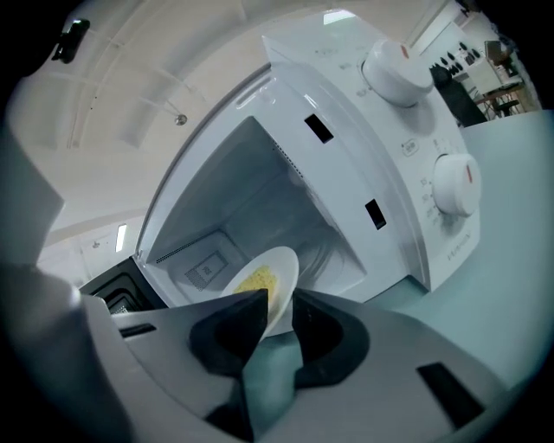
Input: How far does the camera sit from pixel (396,260)?
(A) 4 in
(B) 5 in
Output: A
Input: How far does the camera sit from pixel (298,170)?
(A) 4 in
(B) 8 in
Output: A
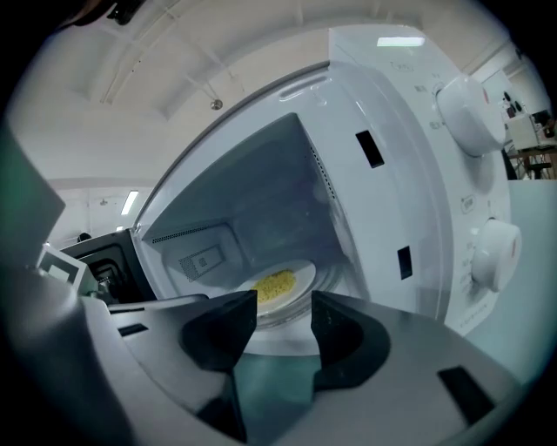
Input: How far does the camera sit from the plate at (301,278)?
(A) 4 in
(B) 8 in
Output: B
Input: How far does the camera sit from pixel (172,229)?
(A) 16 in
(B) 8 in
Output: B
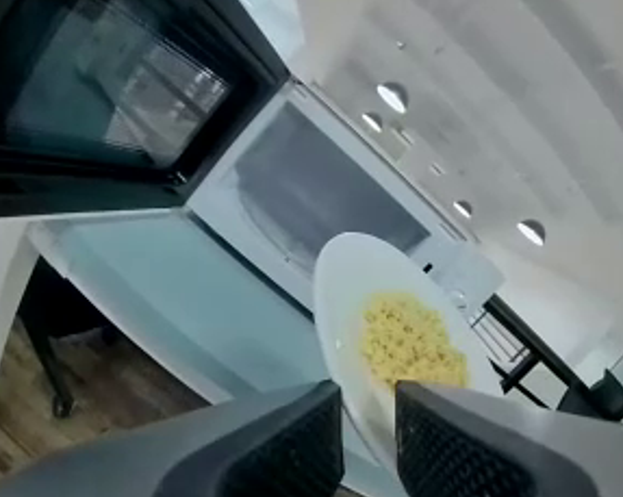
Input: How far does the camera sit from pixel (224,157)?
(A) 18 in
(B) 35 in
(C) 141 in
(D) 71 in
Output: A
Input: How far does the camera sit from pixel (255,348)?
(A) 15 in
(B) 9 in
Output: A
